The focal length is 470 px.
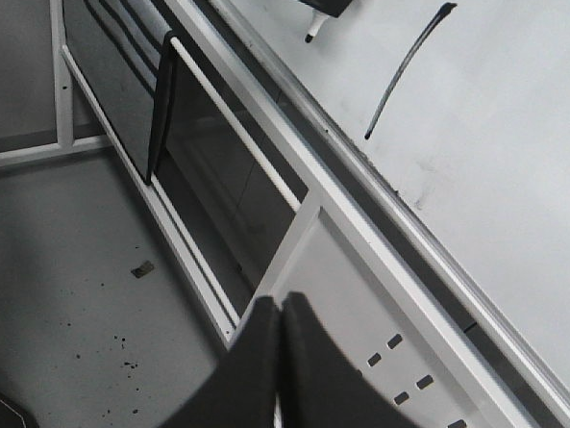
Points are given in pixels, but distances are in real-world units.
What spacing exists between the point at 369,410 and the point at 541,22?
0.811ft

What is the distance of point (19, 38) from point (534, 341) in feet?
3.370

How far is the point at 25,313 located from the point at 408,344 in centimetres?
90.7

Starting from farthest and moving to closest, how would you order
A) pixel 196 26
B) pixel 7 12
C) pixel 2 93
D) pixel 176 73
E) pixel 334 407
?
1. pixel 2 93
2. pixel 7 12
3. pixel 176 73
4. pixel 196 26
5. pixel 334 407

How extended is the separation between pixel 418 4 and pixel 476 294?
194mm

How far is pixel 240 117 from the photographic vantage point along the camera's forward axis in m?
0.515

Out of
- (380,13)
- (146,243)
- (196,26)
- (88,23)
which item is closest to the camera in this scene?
(380,13)

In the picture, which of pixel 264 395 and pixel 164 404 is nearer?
pixel 264 395

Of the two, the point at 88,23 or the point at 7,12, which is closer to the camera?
the point at 88,23

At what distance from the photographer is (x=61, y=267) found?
1107mm

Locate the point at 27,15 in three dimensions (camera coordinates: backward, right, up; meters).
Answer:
(-0.905, -0.496, 0.381)

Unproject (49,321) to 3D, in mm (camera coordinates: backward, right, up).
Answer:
(-1023, -504, -230)

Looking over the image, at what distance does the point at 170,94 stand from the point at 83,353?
634 millimetres

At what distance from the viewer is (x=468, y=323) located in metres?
0.342

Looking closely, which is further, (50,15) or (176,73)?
(50,15)

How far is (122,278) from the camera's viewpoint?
1135mm

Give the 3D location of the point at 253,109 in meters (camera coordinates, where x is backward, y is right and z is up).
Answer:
(-0.473, -0.032, 0.106)

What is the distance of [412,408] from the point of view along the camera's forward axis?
0.423 meters

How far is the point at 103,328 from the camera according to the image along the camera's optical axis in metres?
1.047

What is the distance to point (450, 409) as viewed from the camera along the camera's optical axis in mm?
387

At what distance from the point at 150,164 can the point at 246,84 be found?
335 mm

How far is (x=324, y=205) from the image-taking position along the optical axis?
0.425 meters

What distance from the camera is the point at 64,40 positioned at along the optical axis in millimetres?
948
